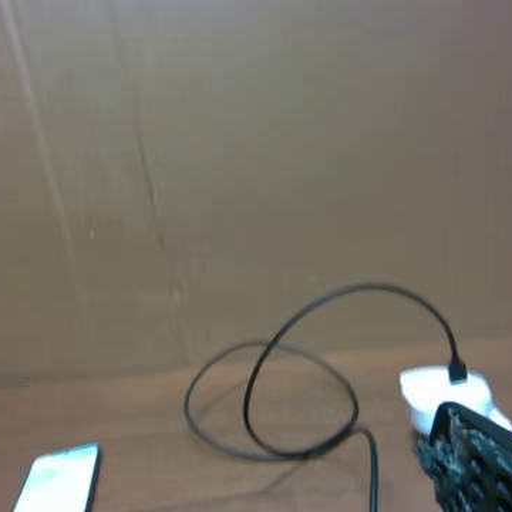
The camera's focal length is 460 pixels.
Distance from the jaw tips to the phone along the approach axis? Tell me briefly.
Answer:
24.0 centimeters or so.
Where does the phone sit laterally compared with the fingertips? Tell me briefly.
Answer:
Roughly 14.7 centimeters left.
What vertical correction in the tool frame aligns the tool tip with the phone? Answer in a sentence.
Answer:
I'd say 32.6 centimeters down.
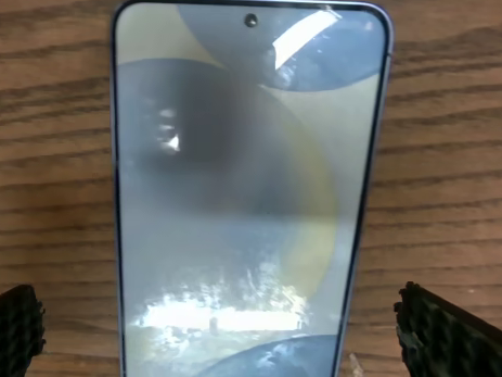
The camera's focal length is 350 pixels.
Distance from the jaw tips to the phone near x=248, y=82 along the approach axis? Tell me briefly.
Answer:
3.1 centimeters or so.
Where does the phone sit laterally compared with the fingertips? Tell me briefly.
Answer:
Roughly 1.2 centimeters right.
What vertical correction in the tool frame aligns the tool tip with the phone? Answer in a sentence.
Answer:
I'd say 5.4 centimeters up.
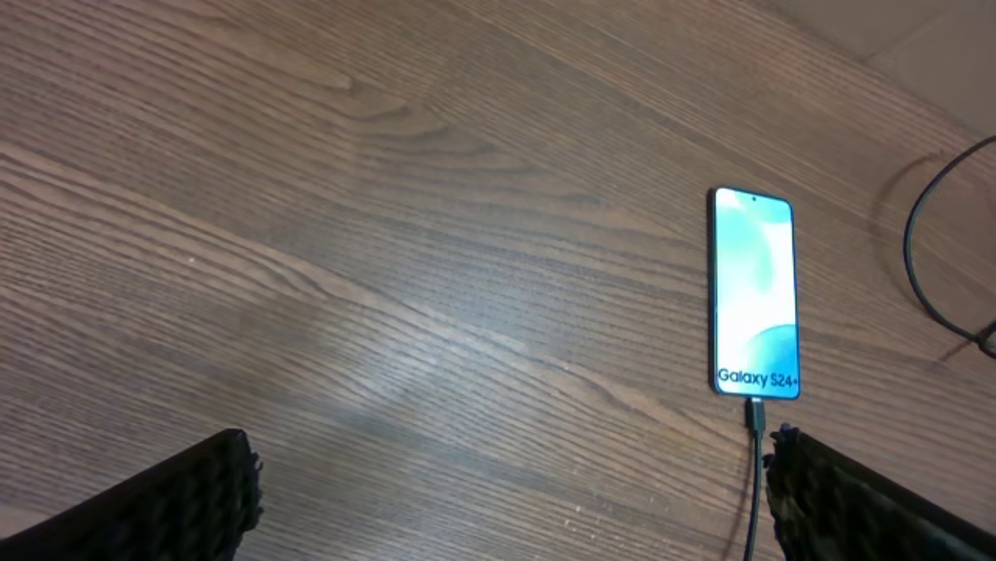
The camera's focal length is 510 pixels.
Distance from the jaw tips to the phone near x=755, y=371 along the approach axis? Tell me briefly.
Answer:
23.0 centimeters or so.
Where does the phone sit laterally compared with the fingertips? Tell me briefly.
Answer:
Roughly 18.7 centimeters right.
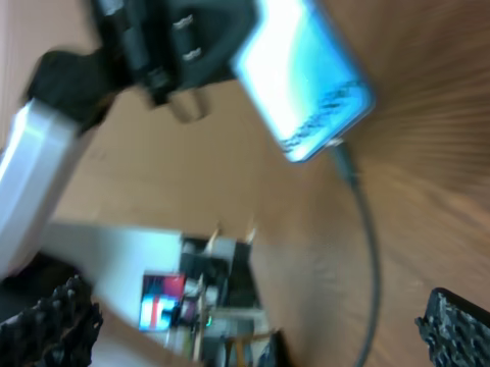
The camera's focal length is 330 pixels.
Distance from the jaw tips to the phone near x=302, y=77 along the approach axis? Tell me briefly.
Answer:
11.4 centimeters or so.
Where does the phone near x=302, y=77 sit laterally compared with the fingertips? Tell me briefly.
Answer:
Roughly 1.9 centimeters right.
